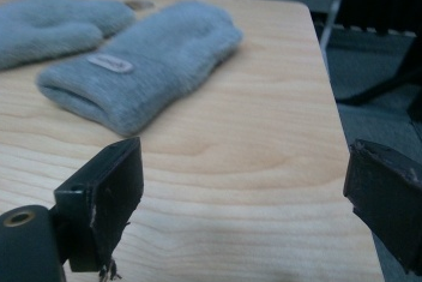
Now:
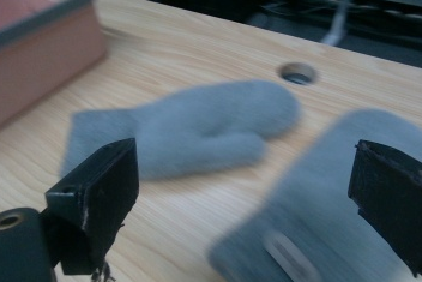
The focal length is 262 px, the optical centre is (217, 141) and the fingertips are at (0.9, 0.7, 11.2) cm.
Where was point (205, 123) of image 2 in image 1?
[38, 17]
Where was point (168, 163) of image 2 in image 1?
out of view
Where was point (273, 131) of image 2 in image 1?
[108, 24]
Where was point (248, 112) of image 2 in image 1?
[83, 11]
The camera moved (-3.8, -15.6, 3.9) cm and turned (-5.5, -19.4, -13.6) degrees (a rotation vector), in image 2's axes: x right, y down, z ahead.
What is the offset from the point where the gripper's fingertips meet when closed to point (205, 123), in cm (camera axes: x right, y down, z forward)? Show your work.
In image 1: (38, 17)
Lens distortion: small
With the camera's turn undone = (38, 17) rotated by (5.5, 19.4, 13.6) degrees = (173, -22)
Shift in y = -22 - 123 = -145 px
Pixels from centre = -22 - 141 = -163 px
Depth = (focal length * move down - pixels from centre * move ahead) / shift = (262 * (-15.6) - (-163) * 3.9) / (-145) = (-4087.2 - (-635.7)) / (-145) = -3451.5 / (-145) = 23.8 cm
Right of the camera = (x - centre x) * depth / focal length = (205 - 217) * 23.8 / 262 = -1.1 cm
Down from the camera = (y - centre y) * depth / focal length = (123 - 141) * 23.8 / 262 = -1.6 cm
From the fingertips = (right, down, depth) - fingertips = (-1.1, -1.6, 23.8) - (0.9, 0.7, 11.2) = (-2.0, -2.3, 12.6) cm
Between the fingers? no
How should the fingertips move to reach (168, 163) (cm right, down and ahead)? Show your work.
In image 1: out of view, so can't triangulate
Estimated depth ≈ 21.9 cm
Right of the camera = (x - centre x) * depth / focal length = (168 - 217) * 21.9 / 262 = -4.1 cm
Down from the camera = (y - centre y) * depth / focal length = (163 - 141) * 21.9 / 262 = 1.8 cm
From the fingertips = (right, down, depth) - fingertips = (-4.1, 1.8, 21.9) - (0.9, 0.7, 11.2) = (-5.0, 1.1, 10.7) cm
Between the fingers? no
